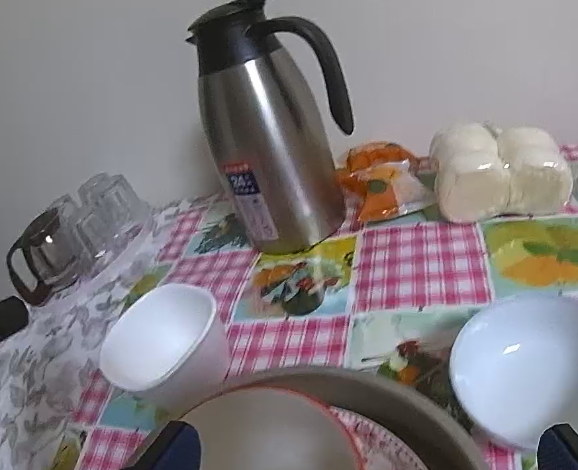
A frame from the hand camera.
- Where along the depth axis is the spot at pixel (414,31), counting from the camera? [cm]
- 47.9 cm
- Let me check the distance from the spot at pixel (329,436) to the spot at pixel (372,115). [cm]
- 48.1 cm
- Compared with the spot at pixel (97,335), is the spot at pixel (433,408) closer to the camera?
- yes
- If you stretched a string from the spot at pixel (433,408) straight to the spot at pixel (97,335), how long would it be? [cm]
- 41.8 cm
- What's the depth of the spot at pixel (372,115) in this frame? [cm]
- 55.7 cm
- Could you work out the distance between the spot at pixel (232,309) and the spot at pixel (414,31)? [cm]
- 41.6 cm
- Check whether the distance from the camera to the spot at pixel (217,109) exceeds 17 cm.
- yes
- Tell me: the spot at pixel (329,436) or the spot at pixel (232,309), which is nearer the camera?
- the spot at pixel (329,436)
